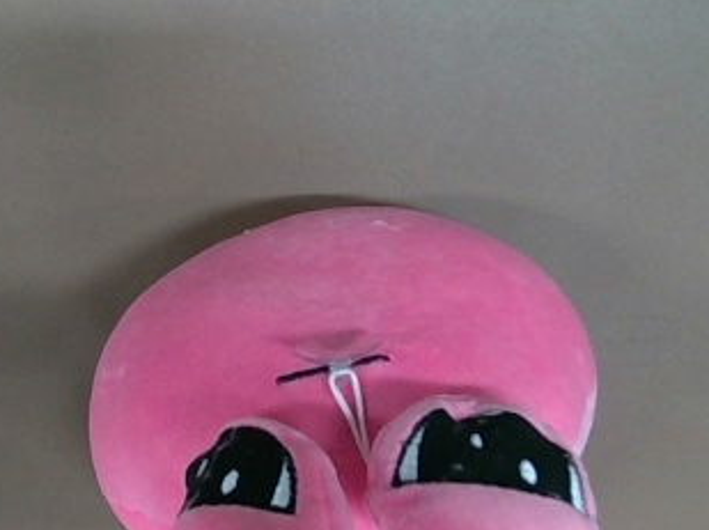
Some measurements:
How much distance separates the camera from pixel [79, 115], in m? about 0.357 m
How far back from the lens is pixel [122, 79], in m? about 0.355 m
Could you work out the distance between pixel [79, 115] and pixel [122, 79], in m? about 0.023 m
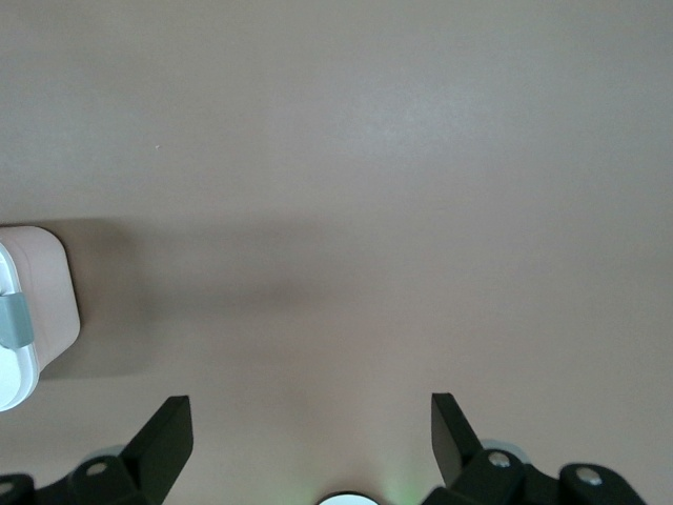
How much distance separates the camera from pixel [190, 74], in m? about 0.554 m
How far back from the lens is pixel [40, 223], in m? about 0.602 m
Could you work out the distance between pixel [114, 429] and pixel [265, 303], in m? about 0.350 m
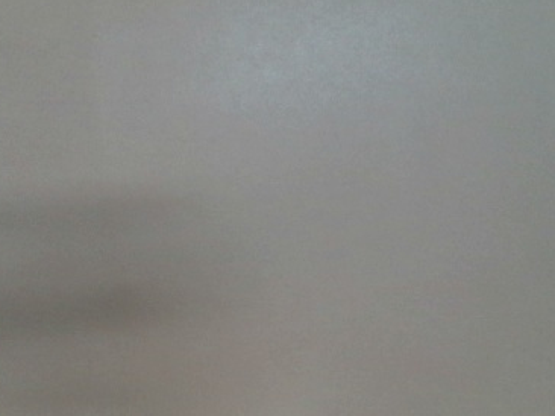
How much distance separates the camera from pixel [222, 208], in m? about 0.593 m
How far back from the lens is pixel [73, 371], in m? about 0.601 m
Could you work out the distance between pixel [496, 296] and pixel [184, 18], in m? about 0.426 m
